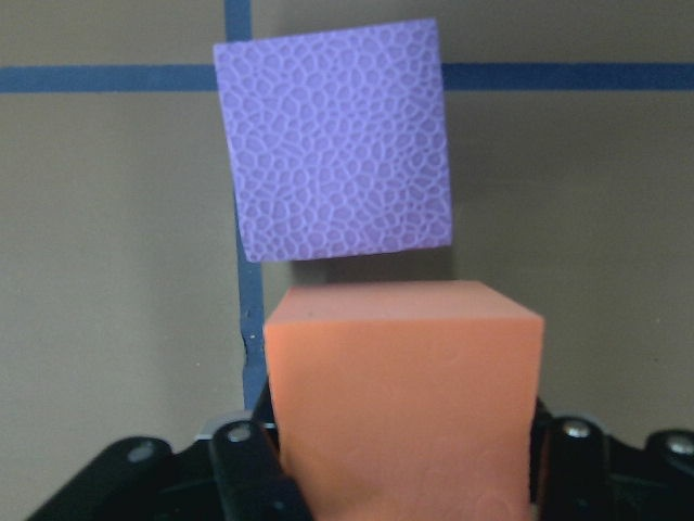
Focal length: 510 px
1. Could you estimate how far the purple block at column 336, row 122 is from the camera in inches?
5.2 inches
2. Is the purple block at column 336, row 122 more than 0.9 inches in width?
Yes
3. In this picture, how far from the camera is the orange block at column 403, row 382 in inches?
4.5 inches
